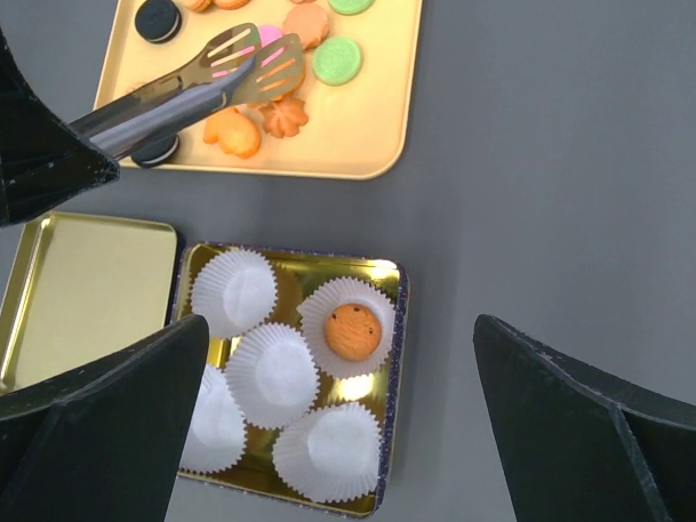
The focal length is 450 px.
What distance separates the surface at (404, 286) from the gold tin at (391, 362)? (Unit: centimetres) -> 5.2 cm.
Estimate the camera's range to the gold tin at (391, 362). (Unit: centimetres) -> 29.8 cm.
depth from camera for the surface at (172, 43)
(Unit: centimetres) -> 43.9 cm.
